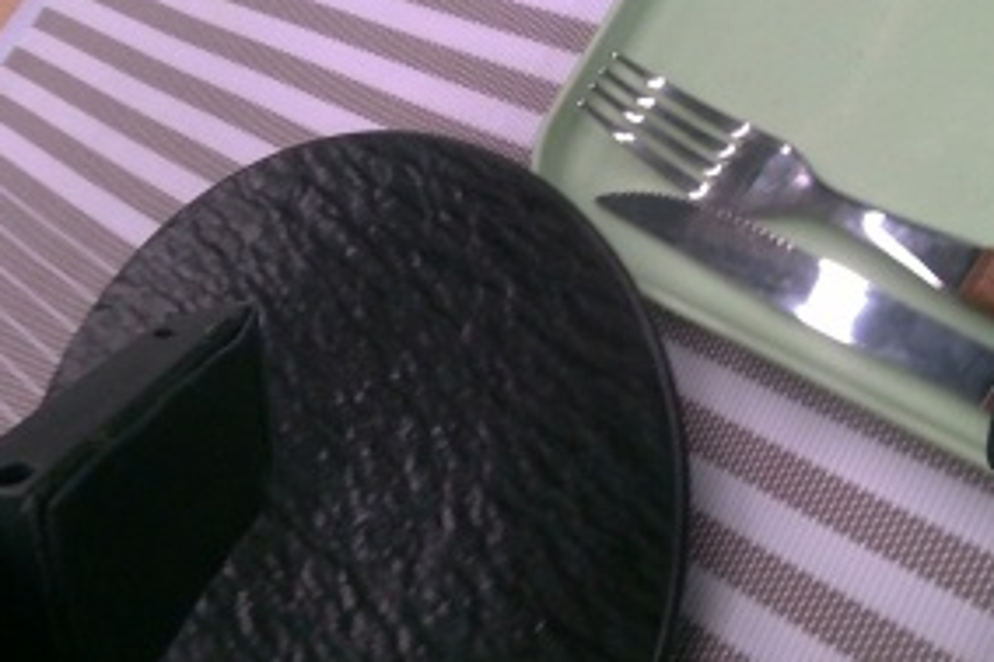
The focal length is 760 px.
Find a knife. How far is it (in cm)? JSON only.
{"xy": [799, 281], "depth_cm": 18.7}
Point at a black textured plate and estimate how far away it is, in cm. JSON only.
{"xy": [453, 572], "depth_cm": 18.8}
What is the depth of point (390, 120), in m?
0.255
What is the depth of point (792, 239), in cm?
19.2
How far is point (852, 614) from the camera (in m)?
0.165
